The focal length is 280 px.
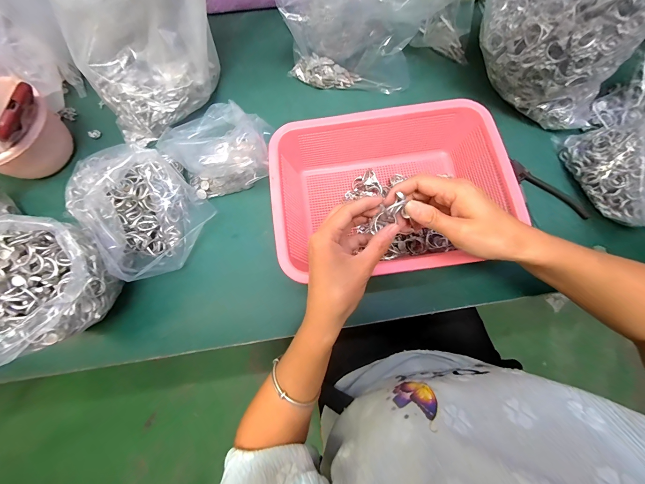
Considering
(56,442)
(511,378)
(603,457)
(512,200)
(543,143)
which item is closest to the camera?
(603,457)

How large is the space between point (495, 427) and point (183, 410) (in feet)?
3.576

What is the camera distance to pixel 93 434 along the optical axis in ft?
3.010

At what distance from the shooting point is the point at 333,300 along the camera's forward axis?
9.38 inches

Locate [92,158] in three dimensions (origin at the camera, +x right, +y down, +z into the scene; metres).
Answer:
(-0.331, -0.120, 0.397)

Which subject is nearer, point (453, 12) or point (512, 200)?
point (512, 200)

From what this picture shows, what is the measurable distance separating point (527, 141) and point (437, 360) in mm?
388

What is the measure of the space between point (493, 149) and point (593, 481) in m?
0.331

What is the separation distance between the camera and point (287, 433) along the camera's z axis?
0.289 m

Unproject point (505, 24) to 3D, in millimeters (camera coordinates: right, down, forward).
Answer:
(242, -288, 366)

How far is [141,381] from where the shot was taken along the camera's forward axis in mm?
945

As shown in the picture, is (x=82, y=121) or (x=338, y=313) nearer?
(x=338, y=313)

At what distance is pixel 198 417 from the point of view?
994 mm

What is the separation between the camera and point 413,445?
206 mm

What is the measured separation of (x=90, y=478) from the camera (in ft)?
2.941

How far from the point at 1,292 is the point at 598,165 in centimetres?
74.0

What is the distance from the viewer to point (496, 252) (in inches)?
9.26

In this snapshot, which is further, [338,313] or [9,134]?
[9,134]

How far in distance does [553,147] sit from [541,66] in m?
0.142

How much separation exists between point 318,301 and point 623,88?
58.4cm

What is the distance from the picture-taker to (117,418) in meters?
0.927

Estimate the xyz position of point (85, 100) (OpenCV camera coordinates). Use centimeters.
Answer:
(-43.0, -25.7, 50.2)

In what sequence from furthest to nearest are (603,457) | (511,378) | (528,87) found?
(528,87) > (511,378) > (603,457)
